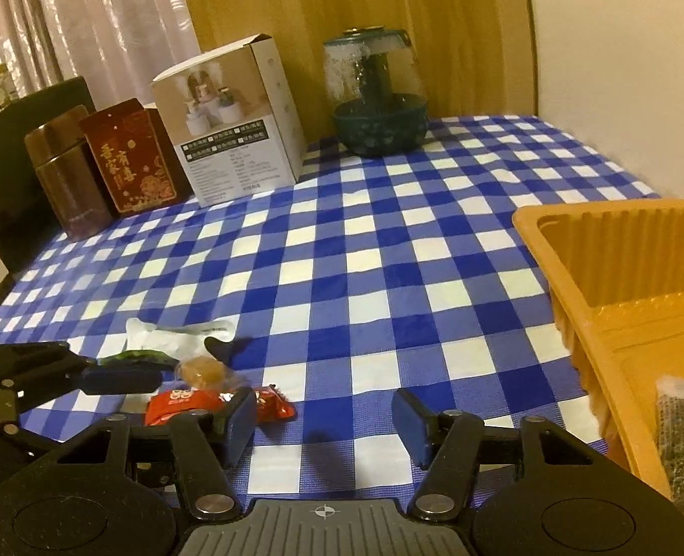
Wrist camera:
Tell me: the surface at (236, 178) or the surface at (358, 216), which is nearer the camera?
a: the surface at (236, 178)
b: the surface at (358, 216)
b: the surface at (358, 216)
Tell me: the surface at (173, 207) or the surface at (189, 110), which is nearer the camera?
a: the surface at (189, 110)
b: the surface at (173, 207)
a: the surface at (189, 110)
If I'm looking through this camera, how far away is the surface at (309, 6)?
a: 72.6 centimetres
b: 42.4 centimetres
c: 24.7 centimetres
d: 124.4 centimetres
b: 42.4 centimetres
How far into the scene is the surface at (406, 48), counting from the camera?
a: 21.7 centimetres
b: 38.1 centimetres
b: 38.1 centimetres
